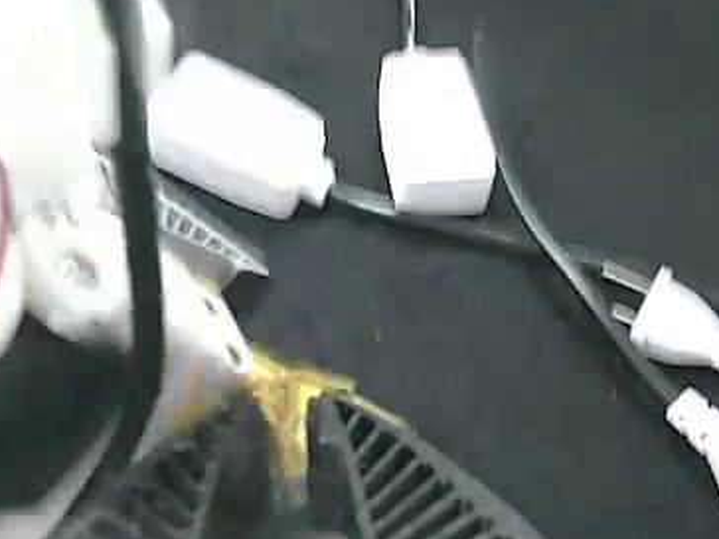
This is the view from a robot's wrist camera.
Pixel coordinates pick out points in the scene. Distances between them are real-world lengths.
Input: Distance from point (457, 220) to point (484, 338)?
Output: 4.0 cm
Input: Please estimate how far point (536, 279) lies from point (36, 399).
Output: 18.4 cm
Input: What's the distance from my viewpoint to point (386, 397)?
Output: 23.5 cm
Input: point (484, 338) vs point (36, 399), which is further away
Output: point (484, 338)
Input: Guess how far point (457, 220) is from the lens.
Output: 26.9 cm
